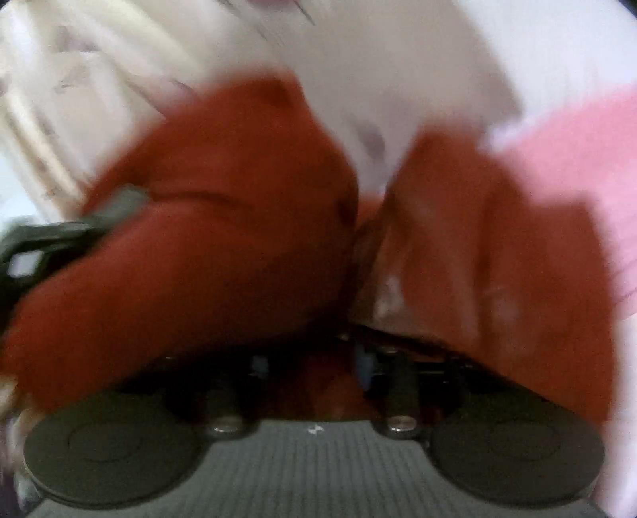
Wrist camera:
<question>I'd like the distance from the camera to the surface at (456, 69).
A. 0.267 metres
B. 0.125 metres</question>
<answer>A</answer>
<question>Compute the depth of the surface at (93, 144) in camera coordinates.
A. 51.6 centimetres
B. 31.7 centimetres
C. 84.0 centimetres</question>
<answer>A</answer>
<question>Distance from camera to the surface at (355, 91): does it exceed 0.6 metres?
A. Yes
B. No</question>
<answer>B</answer>
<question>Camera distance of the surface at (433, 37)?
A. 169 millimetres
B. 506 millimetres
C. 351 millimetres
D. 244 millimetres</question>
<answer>D</answer>
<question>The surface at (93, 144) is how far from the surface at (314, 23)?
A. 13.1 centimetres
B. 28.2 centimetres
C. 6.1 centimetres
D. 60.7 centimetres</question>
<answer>D</answer>
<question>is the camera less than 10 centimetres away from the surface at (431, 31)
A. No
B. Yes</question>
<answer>A</answer>
